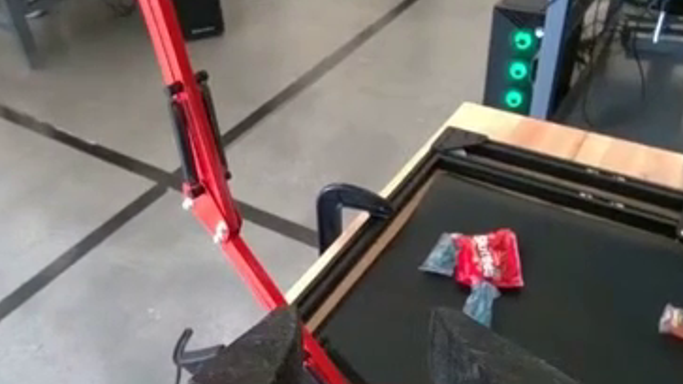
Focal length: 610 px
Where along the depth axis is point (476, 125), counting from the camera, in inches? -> 36.4 inches
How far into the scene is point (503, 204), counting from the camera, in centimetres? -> 77.7 centimetres
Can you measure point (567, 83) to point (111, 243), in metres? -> 1.682 metres
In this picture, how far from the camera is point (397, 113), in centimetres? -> 269.6 centimetres
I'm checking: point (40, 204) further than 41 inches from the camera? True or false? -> True
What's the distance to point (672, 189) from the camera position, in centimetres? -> 76.9 centimetres
